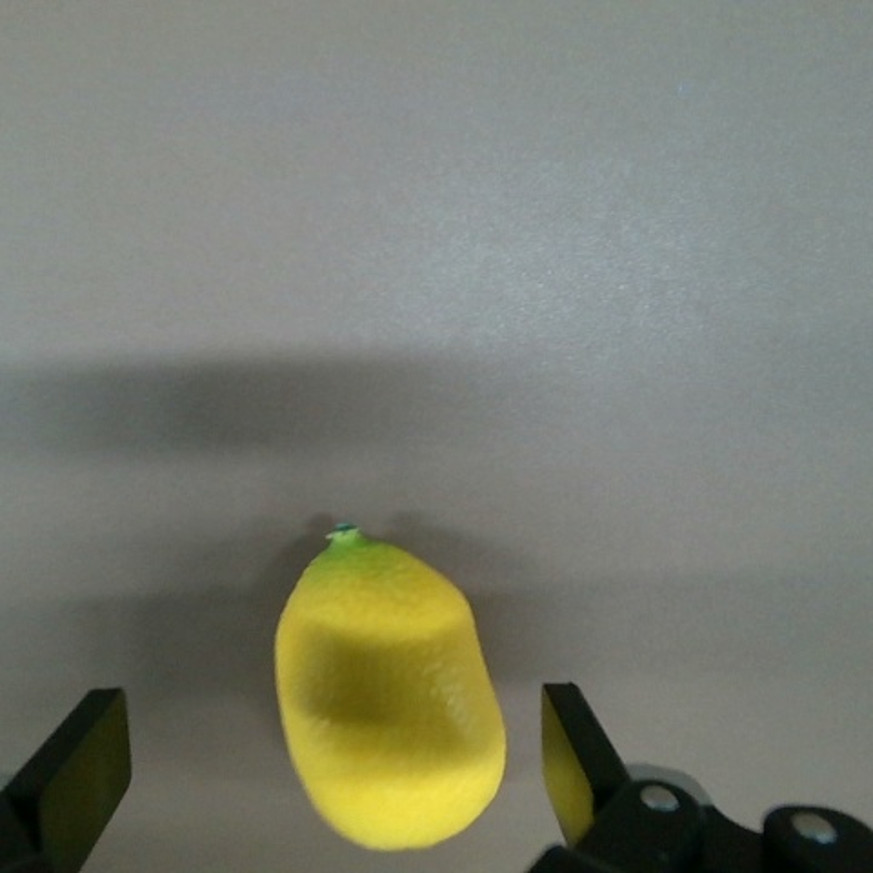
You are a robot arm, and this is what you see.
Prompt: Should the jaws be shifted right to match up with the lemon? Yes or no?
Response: yes

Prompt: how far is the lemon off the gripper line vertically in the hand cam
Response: down 1.0 cm

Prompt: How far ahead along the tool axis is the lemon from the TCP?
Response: about 0.5 cm

